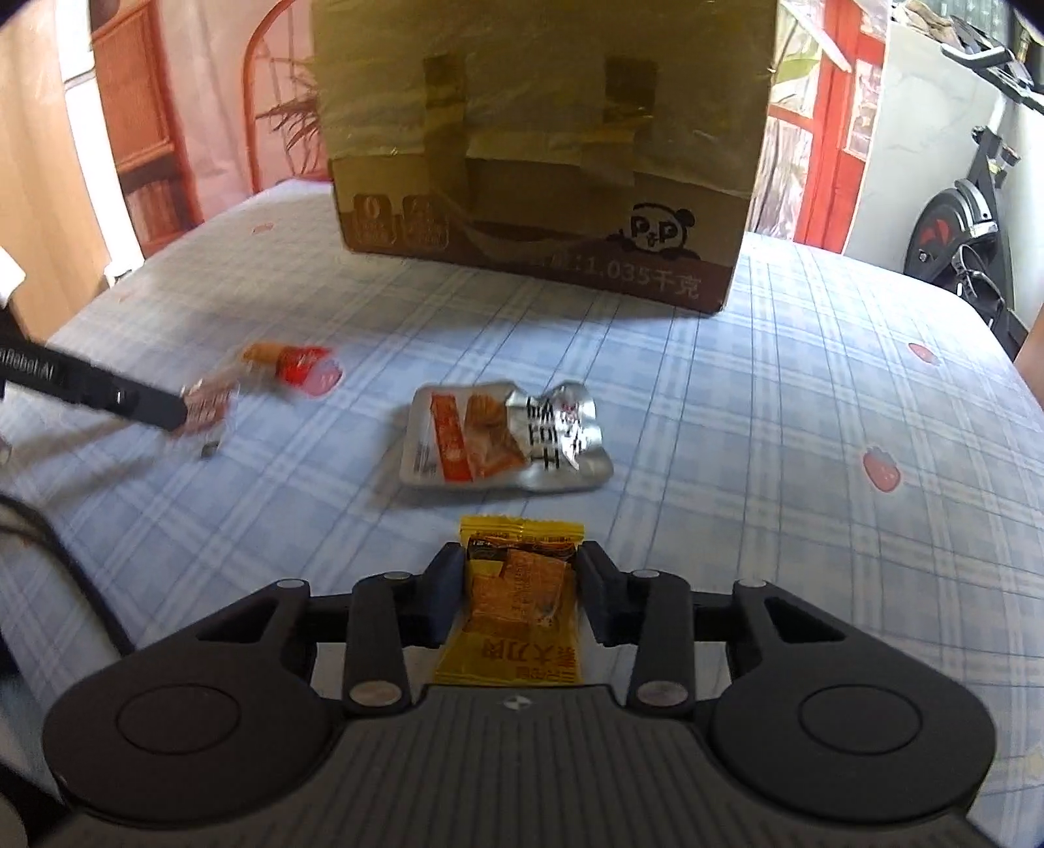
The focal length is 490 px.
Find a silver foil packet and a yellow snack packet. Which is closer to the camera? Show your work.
Silver foil packet: at (491, 434), depth ≈ 20.4 cm
Yellow snack packet: at (516, 637), depth ≈ 12.0 cm
Comparison: 12.0 < 20.4
Closer: yellow snack packet
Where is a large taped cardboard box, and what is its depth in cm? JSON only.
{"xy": [585, 142], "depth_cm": 23.5}
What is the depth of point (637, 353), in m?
0.256
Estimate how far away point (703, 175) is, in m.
0.224
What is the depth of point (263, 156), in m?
0.572
